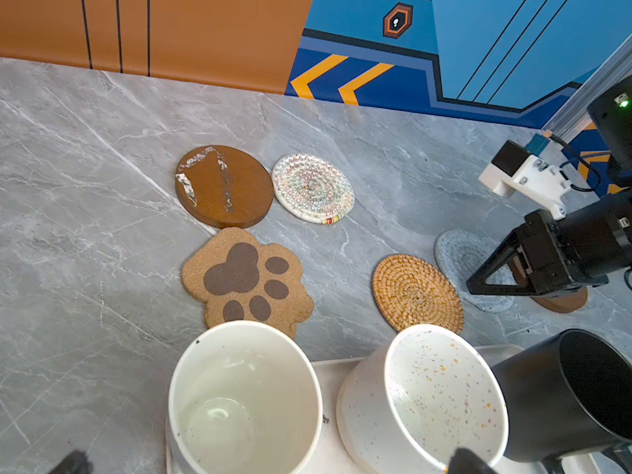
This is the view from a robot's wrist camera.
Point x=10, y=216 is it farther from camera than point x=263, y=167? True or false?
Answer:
False
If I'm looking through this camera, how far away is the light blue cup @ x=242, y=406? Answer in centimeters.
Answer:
27.6
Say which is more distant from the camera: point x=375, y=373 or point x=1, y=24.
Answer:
point x=1, y=24
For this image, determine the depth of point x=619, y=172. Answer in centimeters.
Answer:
34.2
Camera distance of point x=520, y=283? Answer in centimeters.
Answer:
38.7
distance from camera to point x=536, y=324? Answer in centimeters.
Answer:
46.7
